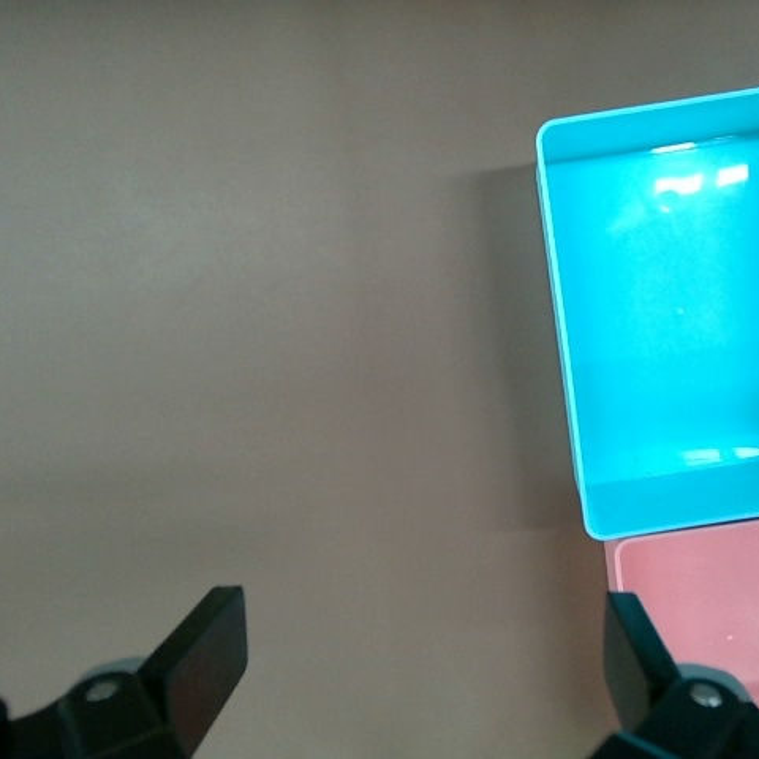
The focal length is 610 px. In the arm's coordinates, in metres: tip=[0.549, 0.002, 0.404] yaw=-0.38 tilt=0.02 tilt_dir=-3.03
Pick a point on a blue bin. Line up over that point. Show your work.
Blue bin: at (560, 317)
Spot straight below the gripper: (463, 390)
Error right in the picture: about 0.077 m
Error up in the picture: about 0.069 m
Picture right, in the arm's axes = (cos(yaw), sin(yaw)) = (cos(-0.38), sin(-0.38)) = (0.929, -0.371)
Picture up, in the arm's axes = (-sin(yaw), cos(yaw)) = (0.371, 0.929)
Move = error right * picture right + error up * picture up = 0.077 * (0.929, -0.371) + 0.069 * (0.371, 0.929) = (0.097, 0.036) m
Target = tip + move = (0.549, 0.002) + (0.097, 0.036) = (0.646, 0.038) m
Length of the move = sqrt(0.097^2 + 0.036^2) = 0.103 m
Lined up before moving (within 0.02 m)? 0.103 >= 0.02, so no
